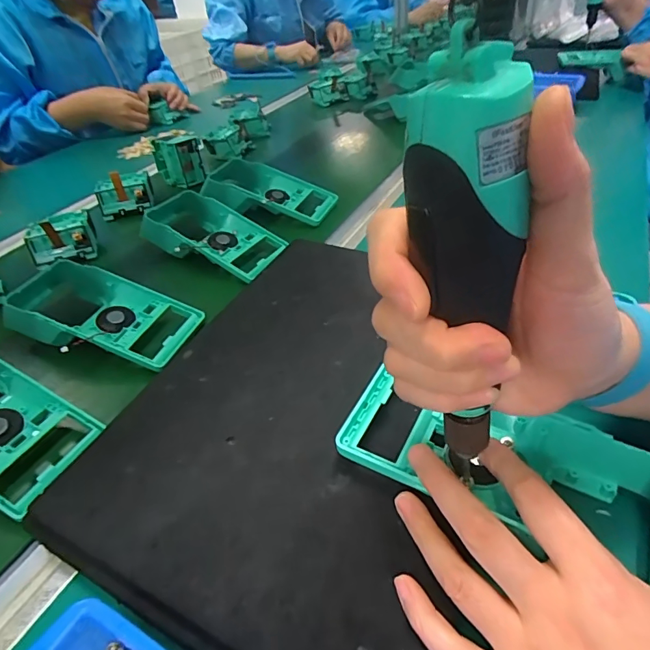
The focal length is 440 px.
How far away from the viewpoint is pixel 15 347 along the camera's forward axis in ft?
1.412

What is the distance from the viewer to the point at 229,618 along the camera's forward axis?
8.49 inches

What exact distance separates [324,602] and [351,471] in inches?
2.85

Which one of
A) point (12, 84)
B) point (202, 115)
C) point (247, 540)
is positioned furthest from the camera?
point (202, 115)

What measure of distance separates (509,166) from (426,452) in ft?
0.520

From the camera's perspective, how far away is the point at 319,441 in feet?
0.941

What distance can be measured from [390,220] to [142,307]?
35.4cm

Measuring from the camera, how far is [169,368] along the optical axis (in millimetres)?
345

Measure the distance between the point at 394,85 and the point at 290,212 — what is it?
2.168ft

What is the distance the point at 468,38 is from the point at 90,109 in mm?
1012

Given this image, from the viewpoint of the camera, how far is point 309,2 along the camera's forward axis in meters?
1.419

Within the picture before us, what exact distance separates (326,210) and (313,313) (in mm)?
251

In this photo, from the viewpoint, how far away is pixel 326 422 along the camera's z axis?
0.296m

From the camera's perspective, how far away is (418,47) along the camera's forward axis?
1420mm

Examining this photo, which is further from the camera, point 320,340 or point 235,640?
point 320,340

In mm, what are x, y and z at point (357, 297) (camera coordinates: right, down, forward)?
(29, -25, 401)

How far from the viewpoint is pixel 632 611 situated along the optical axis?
0.572 ft

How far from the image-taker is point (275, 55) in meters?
1.286

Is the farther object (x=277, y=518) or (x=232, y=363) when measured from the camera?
(x=232, y=363)

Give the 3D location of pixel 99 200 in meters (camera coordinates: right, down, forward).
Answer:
(-0.333, -0.183, 0.645)

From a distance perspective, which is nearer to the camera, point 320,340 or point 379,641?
point 379,641

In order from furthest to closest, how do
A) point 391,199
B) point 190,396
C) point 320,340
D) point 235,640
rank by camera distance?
1. point 391,199
2. point 320,340
3. point 190,396
4. point 235,640

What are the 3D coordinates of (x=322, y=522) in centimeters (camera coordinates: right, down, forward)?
(-0.2, 11.2, 24.7)
